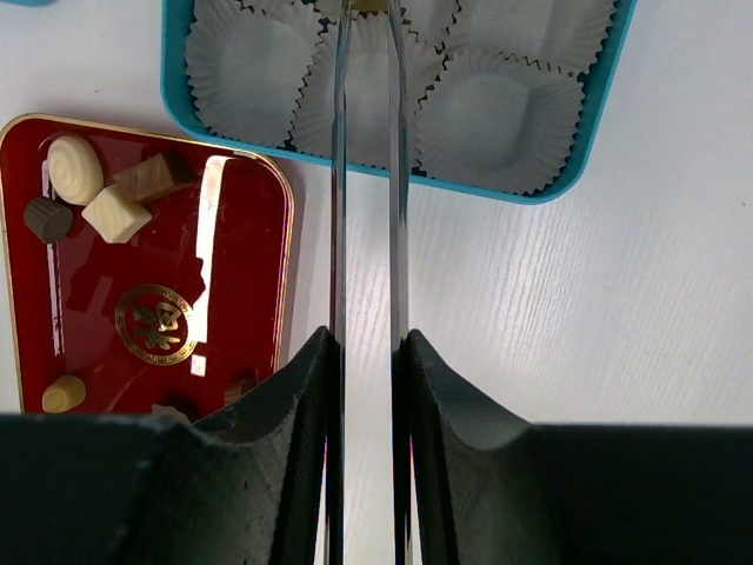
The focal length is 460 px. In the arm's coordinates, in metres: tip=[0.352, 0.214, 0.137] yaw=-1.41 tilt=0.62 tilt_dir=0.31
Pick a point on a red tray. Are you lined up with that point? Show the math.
Red tray: at (202, 273)
Going straight down, the gripper lands at: (395, 260)
Gap right in the picture ≈ -0.116 m
Gap up in the picture ≈ -0.012 m
Picture right, in the arm's axes = (cos(yaw), sin(yaw)) = (cos(-1.41), sin(-1.41)) = (0.160, -0.987)
Picture up, in the arm's axes = (-sin(yaw), cos(yaw)) = (0.987, 0.160)
Move = gap right × picture right + gap up × picture up = -0.116 × (0.160, -0.987) + (-0.012) × (0.987, 0.160) = (-0.030, 0.113) m
Goal = tip + move = (0.352, 0.214) + (-0.030, 0.113) = (0.322, 0.327) m
Length of the move = √((-0.030)² + 0.113²) = 0.117 m
Lined up (within 0.02 m)? 0.117 ≥ 0.02, so no
